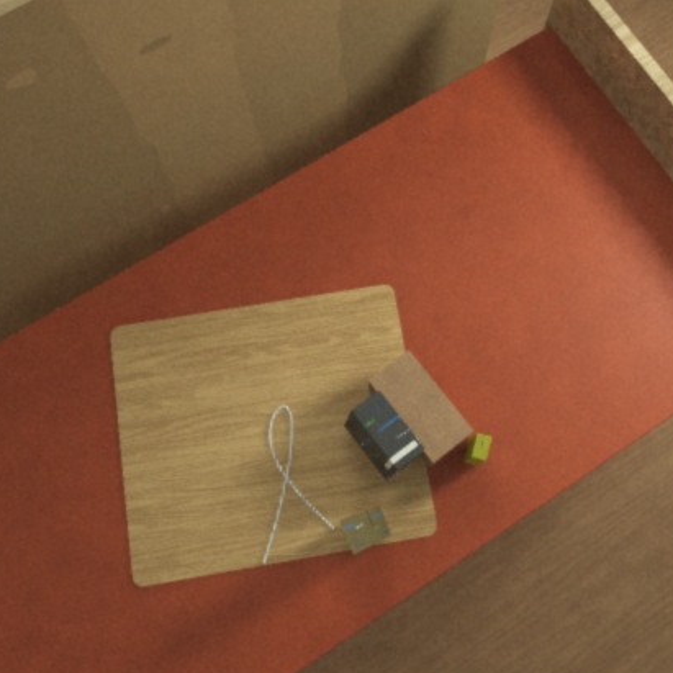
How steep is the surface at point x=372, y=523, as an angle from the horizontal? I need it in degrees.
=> 69
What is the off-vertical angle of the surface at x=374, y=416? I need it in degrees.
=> 79
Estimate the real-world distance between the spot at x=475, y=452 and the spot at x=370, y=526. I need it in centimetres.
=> 16.0
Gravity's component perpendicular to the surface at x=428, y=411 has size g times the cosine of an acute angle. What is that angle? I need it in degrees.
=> 0
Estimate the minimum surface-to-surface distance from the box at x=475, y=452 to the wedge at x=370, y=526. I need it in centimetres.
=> 12.8
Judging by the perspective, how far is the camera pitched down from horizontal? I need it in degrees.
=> 75
